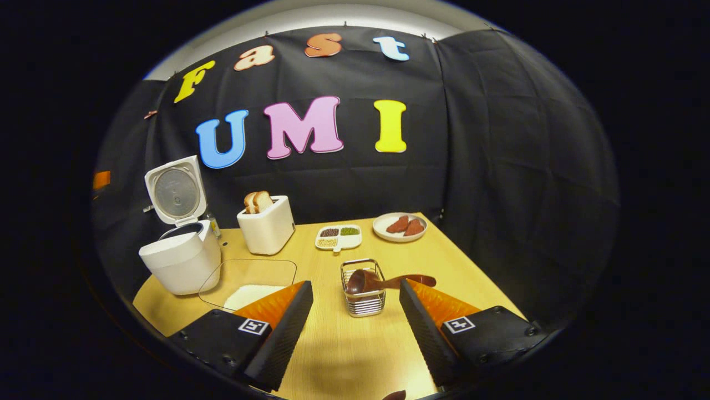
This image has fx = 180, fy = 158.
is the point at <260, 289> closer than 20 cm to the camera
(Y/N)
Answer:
N.
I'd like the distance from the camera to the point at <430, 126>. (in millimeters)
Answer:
It's roughly 782 mm from the lens.
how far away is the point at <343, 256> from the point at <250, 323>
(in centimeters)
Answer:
Approximately 45.2 cm.
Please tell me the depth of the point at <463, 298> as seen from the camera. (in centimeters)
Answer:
Roughly 27.7 cm.
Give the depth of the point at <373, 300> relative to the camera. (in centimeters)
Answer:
26.9 cm.
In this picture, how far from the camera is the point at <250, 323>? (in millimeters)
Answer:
Estimated at 61 mm.
